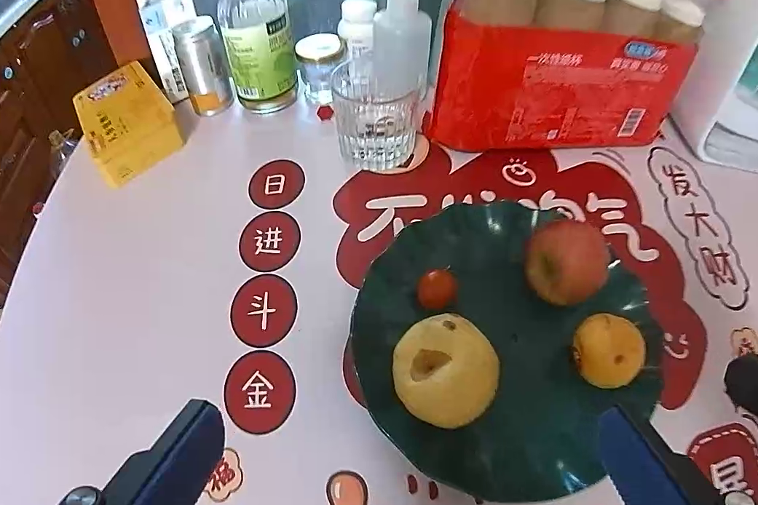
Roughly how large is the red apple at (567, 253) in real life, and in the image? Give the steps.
Actual span ~ 6.4 cm
Edge pixels: (560, 305), (572, 220)
Span in pixels = sqrt((572 - 560)**2 + (305 - 220)**2) = 86 px
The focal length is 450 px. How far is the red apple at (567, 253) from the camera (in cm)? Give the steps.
Distance = focal length * actual span / span in pixels = 450 * 6.4 / 86 = 33.5 cm
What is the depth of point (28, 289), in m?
0.338
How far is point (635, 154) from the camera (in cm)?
46.1
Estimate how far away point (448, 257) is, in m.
0.356
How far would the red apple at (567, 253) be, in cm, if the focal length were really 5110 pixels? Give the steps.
Distance = focal length * actual span / span in pixels = 5110 * 6.4 / 86 = 380.3 cm
